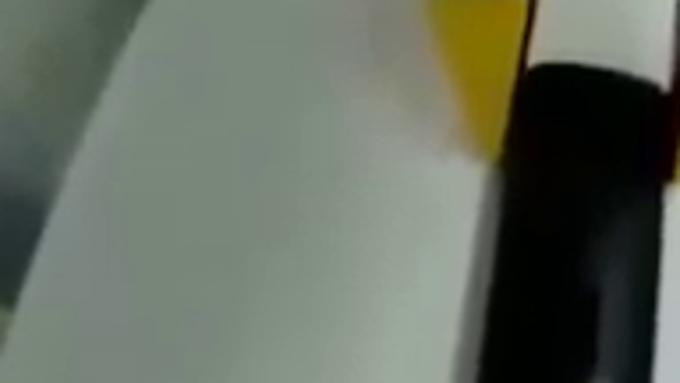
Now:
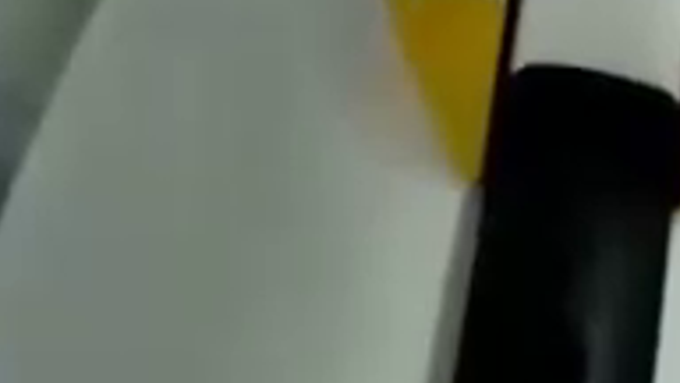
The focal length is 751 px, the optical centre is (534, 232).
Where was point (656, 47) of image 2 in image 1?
[648, 43]
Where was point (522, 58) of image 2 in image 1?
[536, 56]
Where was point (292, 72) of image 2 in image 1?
[326, 74]
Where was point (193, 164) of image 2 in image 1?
[237, 155]
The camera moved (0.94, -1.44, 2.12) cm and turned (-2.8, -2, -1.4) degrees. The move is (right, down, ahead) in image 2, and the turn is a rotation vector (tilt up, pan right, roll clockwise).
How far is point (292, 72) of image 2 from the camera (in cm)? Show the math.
Same point in image 1: (326, 74)
Lens distortion: too large to triangulate
Depth ≈ 16.3 cm
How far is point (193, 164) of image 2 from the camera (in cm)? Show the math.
Same point in image 1: (237, 155)
Lens distortion: too large to triangulate
Depth ≈ 15.5 cm
